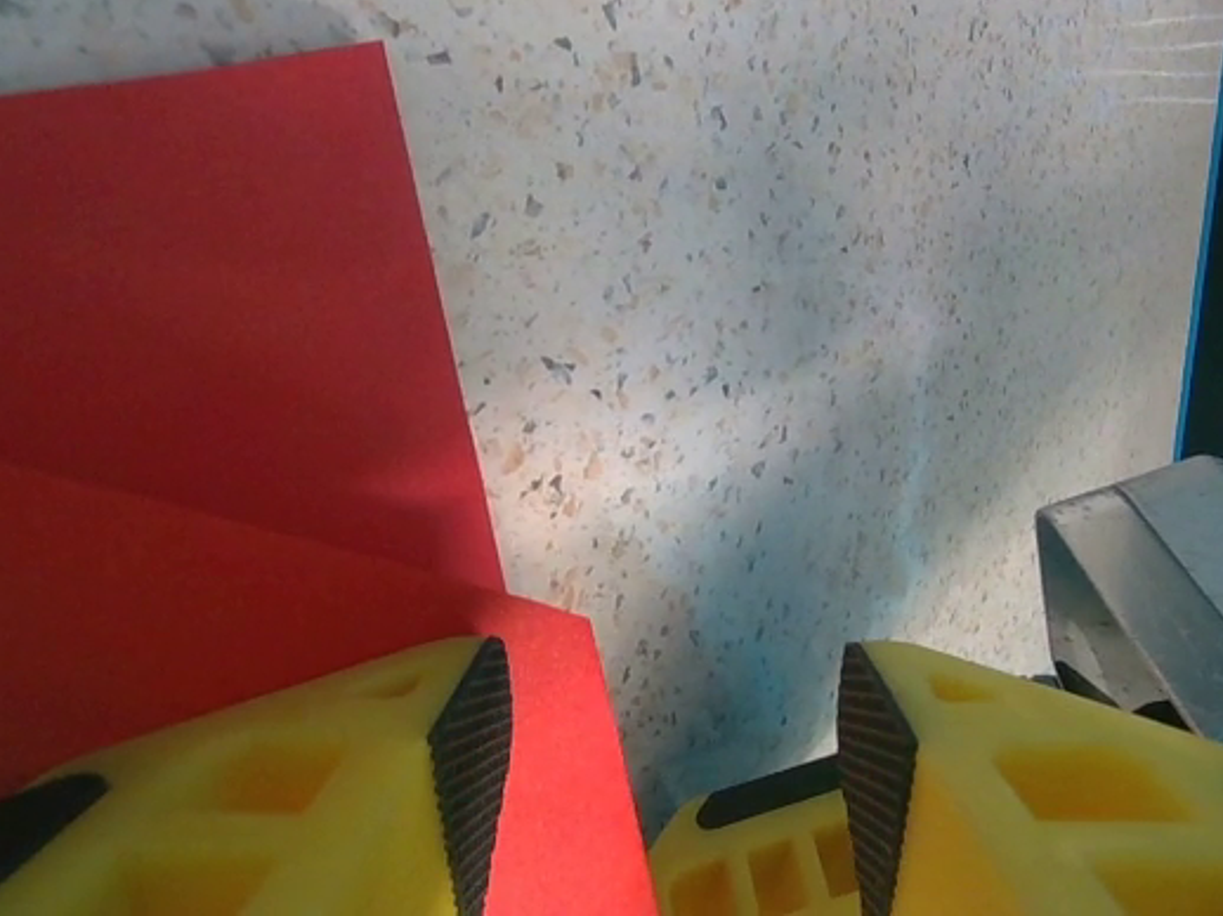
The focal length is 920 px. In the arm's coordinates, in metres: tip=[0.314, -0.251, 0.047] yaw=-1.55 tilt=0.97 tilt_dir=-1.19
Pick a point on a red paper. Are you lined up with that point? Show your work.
Red paper: at (171, 279)
Spot straight below the gripper: (568, 643)
Error right in the picture ≈ -0.032 m
Error up in the picture ≈ 0.043 m
Picture right, in the arm's axes = (cos(yaw), sin(yaw)) = (cos(-1.55), sin(-1.55)) = (0.021, -1.000)
Picture up, in the arm's axes = (-sin(yaw), cos(yaw)) = (1.000, 0.021)
Move = error right · picture right + error up · picture up = -0.032 · (0.021, -1.000) + 0.043 · (1.000, 0.021) = (0.042, 0.033) m
New position = tip + move = (0.314, -0.251) + (0.042, 0.033) = (0.356, -0.218) m
Distance to move = √(0.042² + 0.033²) = 0.053 m
Lined up (within 0.02 m)? 0.053 ≥ 0.02, so no
